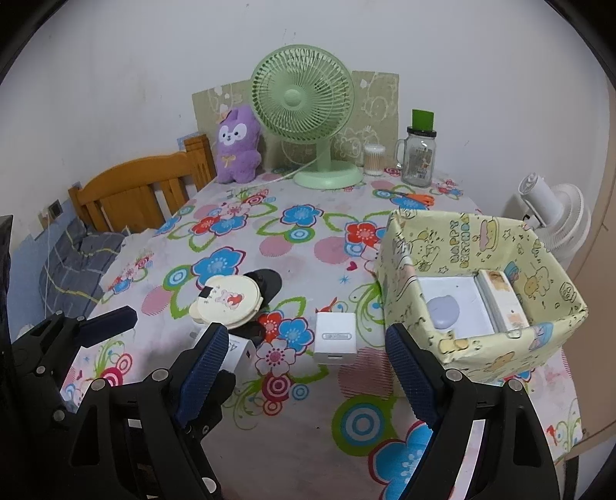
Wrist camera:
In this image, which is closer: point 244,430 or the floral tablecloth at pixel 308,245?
Point 244,430
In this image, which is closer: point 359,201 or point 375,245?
Point 375,245
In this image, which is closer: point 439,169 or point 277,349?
Point 277,349
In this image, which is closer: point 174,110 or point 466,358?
Point 466,358
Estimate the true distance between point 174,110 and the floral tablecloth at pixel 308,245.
Approx. 0.666 m
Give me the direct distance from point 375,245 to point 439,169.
Approx. 0.459 m
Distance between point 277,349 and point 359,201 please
Approx. 0.337 m
